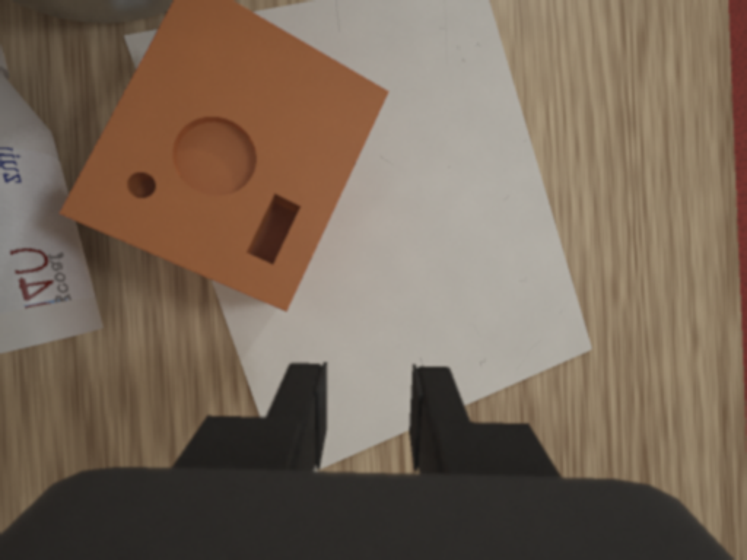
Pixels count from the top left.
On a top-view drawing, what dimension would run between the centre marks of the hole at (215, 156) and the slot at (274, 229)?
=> approx. 1.3 inches
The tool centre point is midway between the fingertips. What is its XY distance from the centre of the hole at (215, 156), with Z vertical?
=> approx. 3.7 inches
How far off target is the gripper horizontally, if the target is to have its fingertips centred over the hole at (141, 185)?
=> approx. 4.0 inches
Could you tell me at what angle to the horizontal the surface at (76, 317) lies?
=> approx. 62 degrees
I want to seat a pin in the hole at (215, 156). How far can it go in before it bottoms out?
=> approx. 0.2 inches
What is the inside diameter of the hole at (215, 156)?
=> approx. 1.1 inches
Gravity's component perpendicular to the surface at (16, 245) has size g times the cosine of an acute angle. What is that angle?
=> approx. 29 degrees
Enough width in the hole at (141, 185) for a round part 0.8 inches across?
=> no
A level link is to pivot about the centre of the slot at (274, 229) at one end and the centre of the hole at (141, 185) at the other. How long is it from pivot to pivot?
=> approx. 1.9 inches
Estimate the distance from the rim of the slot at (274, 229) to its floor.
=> approx. 0.8 inches
